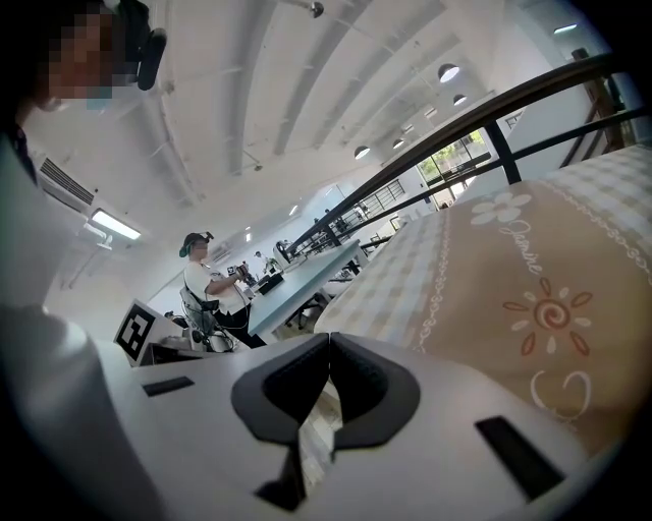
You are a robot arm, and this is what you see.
Operator: What distance is pixel (266,315) from the camera at, in inches? No need to be exact.
Robot: 27 inches.
Operator: Which one is more in the foreground, pixel (375,320) or pixel (471,286)?
Robot: Pixel (471,286).
Operator: Is pixel (193,293) further back in the scene than pixel (358,279)? Yes or no?
Robot: Yes.
Operator: Depth estimate for pixel (222,184), please. [inches] No need to be exact.
Robot: 133 inches.
Operator: Tell me the distance from the viewpoint to pixel (275,320). [inches] No need to be exact.
Robot: 27 inches.
